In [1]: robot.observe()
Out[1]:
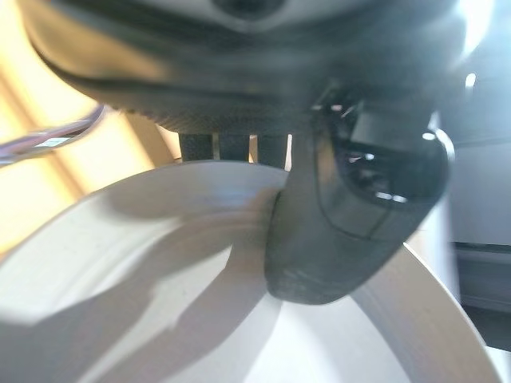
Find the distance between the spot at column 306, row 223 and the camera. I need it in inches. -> ~3.2 in
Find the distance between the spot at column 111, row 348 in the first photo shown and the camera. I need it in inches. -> ~3.1 in
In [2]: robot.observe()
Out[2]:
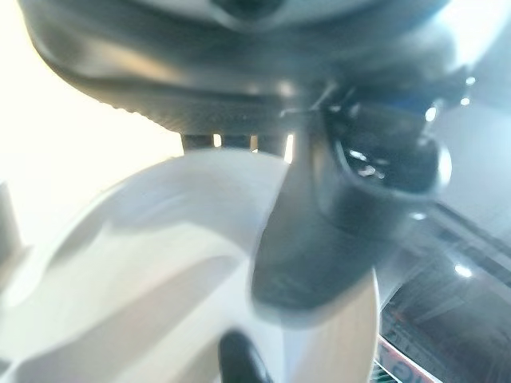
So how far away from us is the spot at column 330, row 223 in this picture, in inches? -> ~2.9 in
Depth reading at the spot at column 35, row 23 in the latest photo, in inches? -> ~1.8 in
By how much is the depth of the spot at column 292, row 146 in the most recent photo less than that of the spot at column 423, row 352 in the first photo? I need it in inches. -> 1.2 in
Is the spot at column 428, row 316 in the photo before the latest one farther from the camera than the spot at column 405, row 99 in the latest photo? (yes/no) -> yes
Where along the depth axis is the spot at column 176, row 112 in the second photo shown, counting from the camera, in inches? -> ~2.5 in
